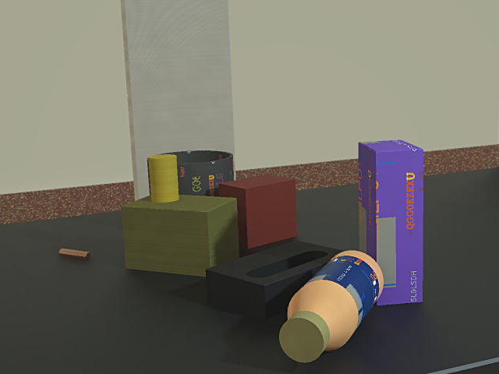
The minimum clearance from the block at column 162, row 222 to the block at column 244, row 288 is 4 cm.
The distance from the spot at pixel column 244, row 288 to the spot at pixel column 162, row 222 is 14 cm.
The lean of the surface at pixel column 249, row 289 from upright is 0°.
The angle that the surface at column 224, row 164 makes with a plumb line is 0°.
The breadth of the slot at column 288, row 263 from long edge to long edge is 2 cm.
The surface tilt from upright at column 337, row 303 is 41°.
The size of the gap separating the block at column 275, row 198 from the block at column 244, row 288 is 9 cm.
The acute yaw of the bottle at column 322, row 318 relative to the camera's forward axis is 24°.
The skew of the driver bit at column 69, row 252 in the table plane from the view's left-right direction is 31°.
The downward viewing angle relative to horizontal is 11°.
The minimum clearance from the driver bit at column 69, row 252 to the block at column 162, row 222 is 5 cm.
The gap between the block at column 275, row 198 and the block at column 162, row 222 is 4 cm.
